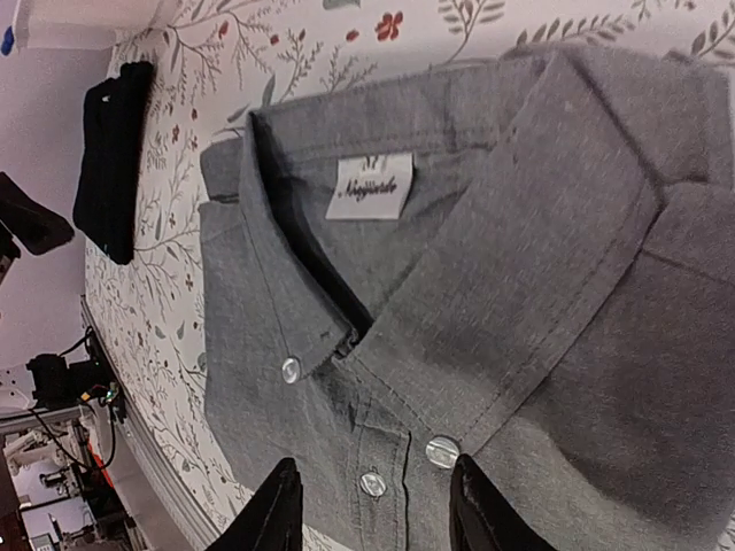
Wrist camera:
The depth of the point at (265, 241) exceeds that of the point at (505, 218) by 2.6 in.
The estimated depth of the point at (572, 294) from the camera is 3.4 in.
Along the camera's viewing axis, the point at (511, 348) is 3.8 in out.
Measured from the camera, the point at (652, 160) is 3.0 in away.
